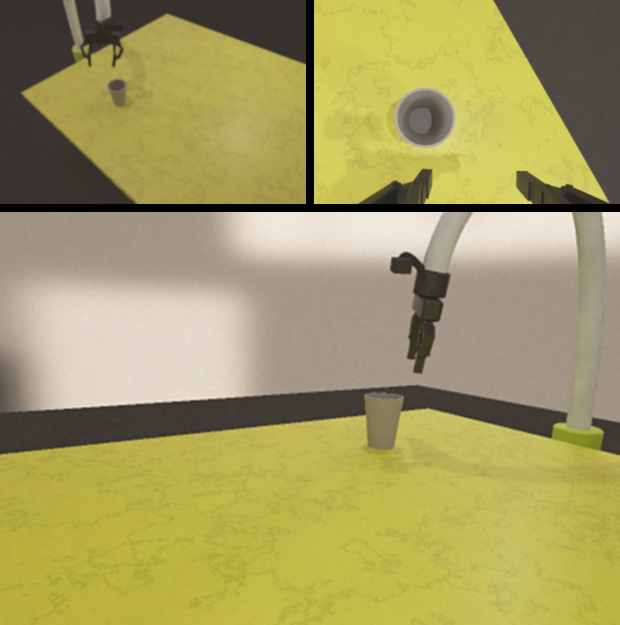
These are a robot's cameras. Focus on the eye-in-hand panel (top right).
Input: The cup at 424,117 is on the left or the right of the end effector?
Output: That's left.
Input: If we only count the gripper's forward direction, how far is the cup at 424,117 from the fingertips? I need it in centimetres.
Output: About 13.9 centimetres along the axis.
